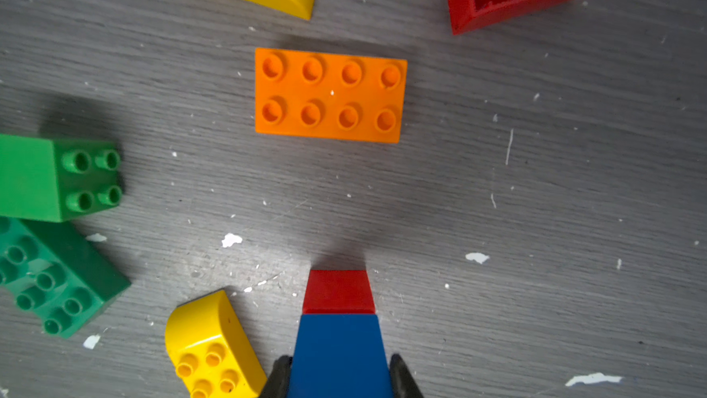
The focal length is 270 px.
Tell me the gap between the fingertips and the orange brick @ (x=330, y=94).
9.7 cm.

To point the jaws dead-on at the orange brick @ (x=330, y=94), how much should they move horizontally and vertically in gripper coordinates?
Left: 0.6 cm; up: 7.9 cm.

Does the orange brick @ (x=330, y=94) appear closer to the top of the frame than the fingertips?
Yes.

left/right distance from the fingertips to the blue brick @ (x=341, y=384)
Left: 0.1 cm.

